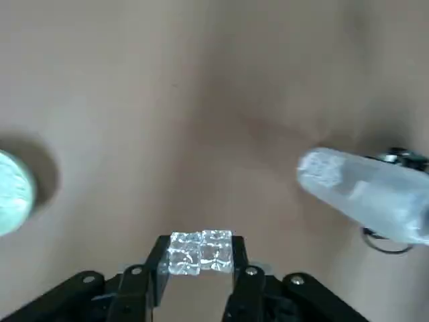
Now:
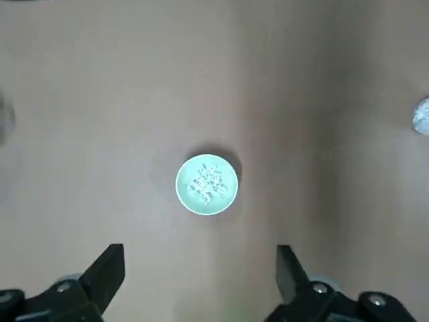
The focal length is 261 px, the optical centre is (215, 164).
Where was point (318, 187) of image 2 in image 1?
[164, 225]
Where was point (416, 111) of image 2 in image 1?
[302, 158]
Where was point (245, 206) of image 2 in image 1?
[54, 231]
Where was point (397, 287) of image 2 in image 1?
out of view
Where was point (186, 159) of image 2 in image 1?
out of view
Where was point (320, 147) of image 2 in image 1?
[176, 175]
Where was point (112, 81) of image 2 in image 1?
out of view
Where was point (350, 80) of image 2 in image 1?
[232, 98]
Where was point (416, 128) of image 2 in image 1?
[298, 179]
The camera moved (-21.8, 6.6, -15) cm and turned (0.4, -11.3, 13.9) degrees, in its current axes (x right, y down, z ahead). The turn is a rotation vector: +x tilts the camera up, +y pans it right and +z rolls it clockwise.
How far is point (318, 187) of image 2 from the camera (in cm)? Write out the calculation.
Match in image 1: (164, 225)
Lens distortion: small
Corrected for the turn = (164, 225) rotated by (-0.4, 11.3, -13.9) degrees = (232, 230)
Disparity in x = 232 − 318 = -86 px
Pixels from centre = 232 − 215 = 17 px
Depth = (focal length × move right − pixels from centre × move ahead) ÷ disparity = (261 × (-21.8) − 17 × (-15)) ÷ (-86) = (-5689.8 − (-255)) ÷ (-86) = -5434.8 ÷ (-86) = 63.2 cm
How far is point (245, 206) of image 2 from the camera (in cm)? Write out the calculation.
Match in image 1: (54, 231)
Lens distortion: small
Corrected for the turn = (54, 231) rotated by (-0.4, 11.3, -13.9) degrees = (136, 255)
Disparity in x = 136 − 245 = -109 px
Pixels from centre = 136 − 215 = -79 px
Depth = (focal length × move right − pixels from centre × move ahead) ÷ disparity = (261 × (-21.8) − (-79) × (-15)) ÷ (-109) = (-5689.8 − 1185) ÷ (-109) = -6874.8 ÷ (-109) = 63.1 cm
